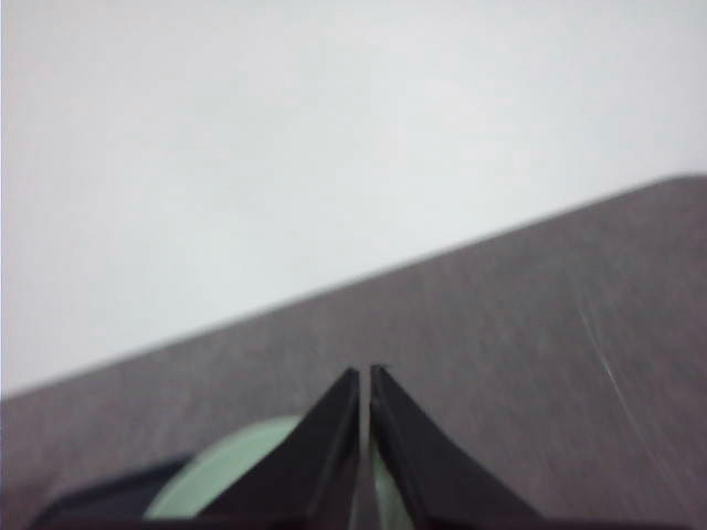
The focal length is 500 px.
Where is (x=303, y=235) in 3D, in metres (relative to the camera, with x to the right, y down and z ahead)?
(-0.086, -0.041, 0.720)

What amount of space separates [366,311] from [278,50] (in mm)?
346

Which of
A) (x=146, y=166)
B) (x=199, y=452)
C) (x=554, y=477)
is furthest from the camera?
(x=146, y=166)

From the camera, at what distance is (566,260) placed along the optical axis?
0.580 m

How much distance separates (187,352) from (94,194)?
25.1 centimetres

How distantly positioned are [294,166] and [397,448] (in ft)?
2.069

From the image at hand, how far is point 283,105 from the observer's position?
0.654m

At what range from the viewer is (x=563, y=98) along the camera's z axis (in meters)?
0.666

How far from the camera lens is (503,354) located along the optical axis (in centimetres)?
44.5

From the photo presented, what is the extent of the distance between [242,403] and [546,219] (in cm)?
48.7

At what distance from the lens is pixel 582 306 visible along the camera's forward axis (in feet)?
1.567

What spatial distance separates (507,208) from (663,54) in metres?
0.273

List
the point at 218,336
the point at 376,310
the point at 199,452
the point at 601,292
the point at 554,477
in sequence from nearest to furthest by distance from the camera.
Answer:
the point at 554,477, the point at 199,452, the point at 601,292, the point at 376,310, the point at 218,336

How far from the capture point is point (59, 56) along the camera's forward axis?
618 mm

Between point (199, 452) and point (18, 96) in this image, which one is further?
point (18, 96)

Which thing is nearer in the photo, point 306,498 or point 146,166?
point 306,498

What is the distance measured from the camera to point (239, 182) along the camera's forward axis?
690mm

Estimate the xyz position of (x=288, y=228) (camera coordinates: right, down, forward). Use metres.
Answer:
(-0.106, -0.051, 0.715)

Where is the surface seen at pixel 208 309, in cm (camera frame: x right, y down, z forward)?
(-23.4, 6.9, 75.6)

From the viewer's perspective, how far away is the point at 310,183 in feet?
2.276

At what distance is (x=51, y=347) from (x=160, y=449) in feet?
1.295

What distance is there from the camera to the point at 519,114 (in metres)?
0.671

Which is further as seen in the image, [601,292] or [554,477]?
[601,292]
